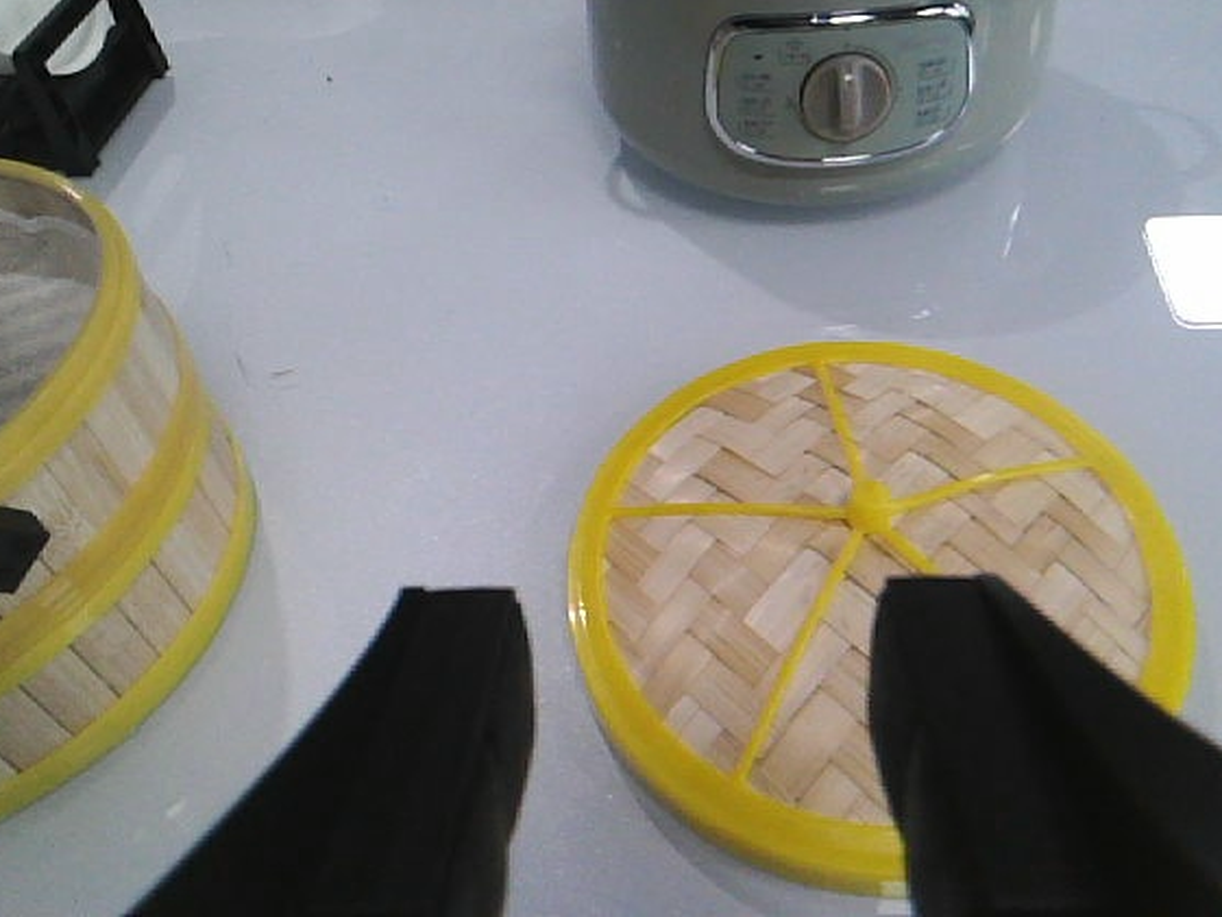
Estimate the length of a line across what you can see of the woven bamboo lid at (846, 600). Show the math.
Physical size ≈ 21.8 cm
Endpoints: (616, 747), (1101, 438)
Size in pixels = √((1101 - 616)² + (747 - 438)²) = 575 px
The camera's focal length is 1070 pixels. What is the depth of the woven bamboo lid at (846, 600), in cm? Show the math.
Distance = focal length · physical size / size in pixels = 1070 · 21.8 / 575 = 40.6 cm
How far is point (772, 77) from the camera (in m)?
0.47
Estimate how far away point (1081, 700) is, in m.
0.08
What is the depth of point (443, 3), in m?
0.74
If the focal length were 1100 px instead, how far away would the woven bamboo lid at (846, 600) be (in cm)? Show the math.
Distance = focal length · physical size / size in pixels = 1100 · 21.8 / 575 = 41.7 cm
